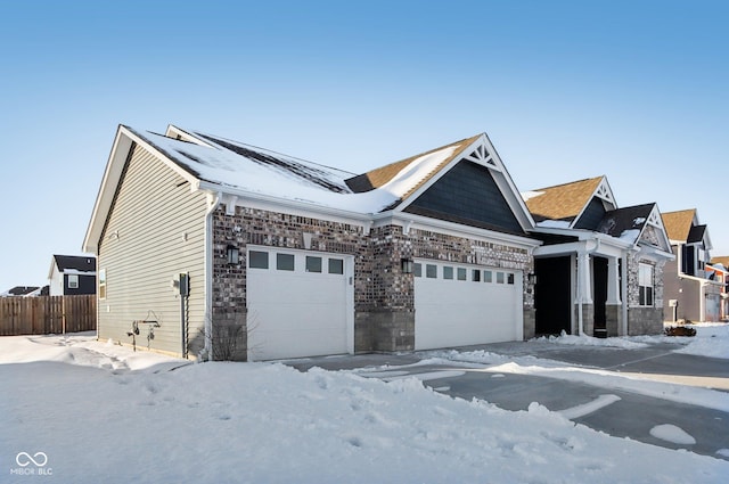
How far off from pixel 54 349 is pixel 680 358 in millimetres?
15050

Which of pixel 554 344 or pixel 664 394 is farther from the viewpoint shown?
pixel 554 344

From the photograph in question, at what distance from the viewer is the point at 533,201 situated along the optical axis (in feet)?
70.1

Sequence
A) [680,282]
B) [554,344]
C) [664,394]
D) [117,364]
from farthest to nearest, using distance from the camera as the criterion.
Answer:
[680,282] → [554,344] → [117,364] → [664,394]

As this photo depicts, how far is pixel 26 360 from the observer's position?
973 cm

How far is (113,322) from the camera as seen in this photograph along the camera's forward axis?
1525 cm

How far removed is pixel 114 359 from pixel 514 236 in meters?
12.0

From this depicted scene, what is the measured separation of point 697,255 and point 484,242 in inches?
1069

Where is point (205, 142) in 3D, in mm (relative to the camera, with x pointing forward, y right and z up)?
(13625, -4502, 2808)

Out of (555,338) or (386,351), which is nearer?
(386,351)

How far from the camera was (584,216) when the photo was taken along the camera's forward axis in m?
19.2

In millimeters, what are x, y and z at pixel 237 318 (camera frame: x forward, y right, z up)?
(9562, -2526, -1518)

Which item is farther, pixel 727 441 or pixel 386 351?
pixel 386 351

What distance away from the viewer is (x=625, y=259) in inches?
733

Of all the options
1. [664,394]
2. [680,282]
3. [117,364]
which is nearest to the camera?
[664,394]

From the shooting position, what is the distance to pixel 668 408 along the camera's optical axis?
6195mm

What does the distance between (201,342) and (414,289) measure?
5.49 metres

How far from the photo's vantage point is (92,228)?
16344 millimetres

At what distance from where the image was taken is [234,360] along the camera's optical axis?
9.34 meters

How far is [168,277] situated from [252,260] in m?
2.58

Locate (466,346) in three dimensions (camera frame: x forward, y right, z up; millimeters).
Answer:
(13922, 2952, -3034)

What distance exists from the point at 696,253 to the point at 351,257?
31958mm

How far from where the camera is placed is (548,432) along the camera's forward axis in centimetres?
487
